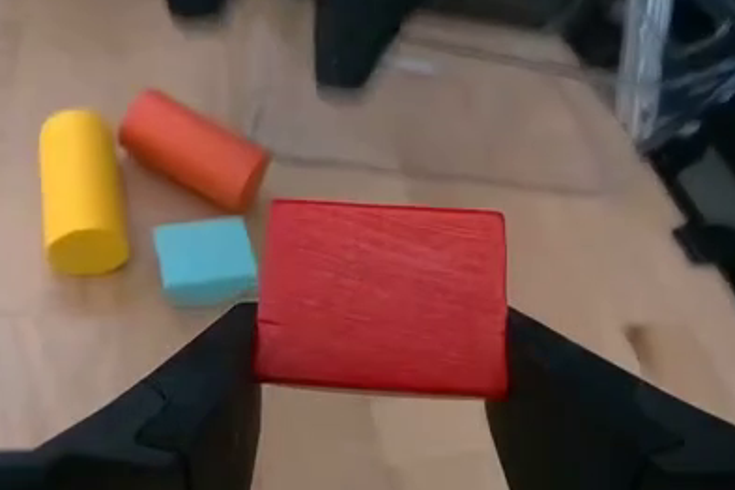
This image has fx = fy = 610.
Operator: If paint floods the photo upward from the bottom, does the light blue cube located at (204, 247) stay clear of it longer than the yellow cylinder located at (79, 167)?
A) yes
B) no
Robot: B
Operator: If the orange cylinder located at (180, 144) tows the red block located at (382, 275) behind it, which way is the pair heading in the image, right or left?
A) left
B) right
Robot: A
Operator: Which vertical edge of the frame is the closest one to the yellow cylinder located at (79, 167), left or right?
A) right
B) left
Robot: B
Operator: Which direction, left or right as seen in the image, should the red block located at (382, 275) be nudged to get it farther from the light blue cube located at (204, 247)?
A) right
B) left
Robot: A
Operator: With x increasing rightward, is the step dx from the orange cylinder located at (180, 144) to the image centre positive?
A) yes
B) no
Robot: A
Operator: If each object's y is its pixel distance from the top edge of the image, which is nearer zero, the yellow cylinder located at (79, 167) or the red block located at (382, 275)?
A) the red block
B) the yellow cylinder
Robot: B
